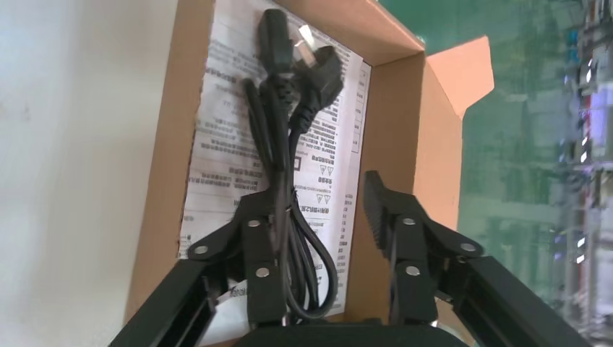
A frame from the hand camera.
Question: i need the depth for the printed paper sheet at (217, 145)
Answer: 18.0 centimeters

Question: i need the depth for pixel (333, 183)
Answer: 24.6 centimeters

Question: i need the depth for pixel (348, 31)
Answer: 22.8 centimeters

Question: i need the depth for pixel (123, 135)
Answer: 16.2 centimeters

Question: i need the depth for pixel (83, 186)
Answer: 15.0 centimeters

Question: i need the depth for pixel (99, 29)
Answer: 15.3 centimeters

